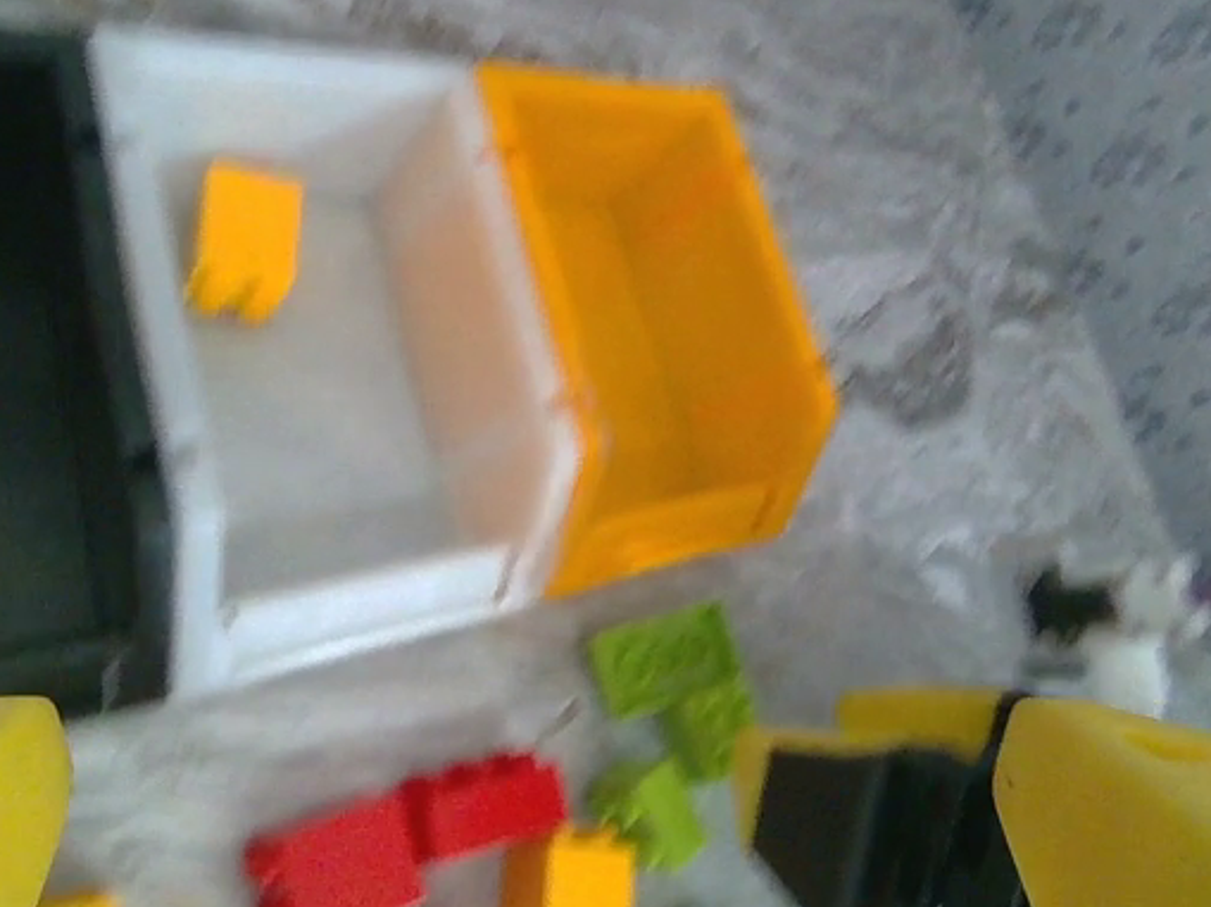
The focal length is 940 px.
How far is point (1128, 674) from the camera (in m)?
0.251
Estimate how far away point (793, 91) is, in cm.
54.2
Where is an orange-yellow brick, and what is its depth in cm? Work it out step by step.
Pixel: (567, 886)
Edge pixels: (500, 899), (631, 899)
Size in the image = 631 - 500 = 131 px
Physical size ≈ 4.3 cm
Depth = focal length · physical size / size in the image = 940 · 4.3 / 131 = 30.9 cm
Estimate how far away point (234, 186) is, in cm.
30.9
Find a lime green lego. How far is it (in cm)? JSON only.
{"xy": [636, 798], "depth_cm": 31.1}
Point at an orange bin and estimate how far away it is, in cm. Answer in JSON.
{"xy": [700, 398], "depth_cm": 40.0}
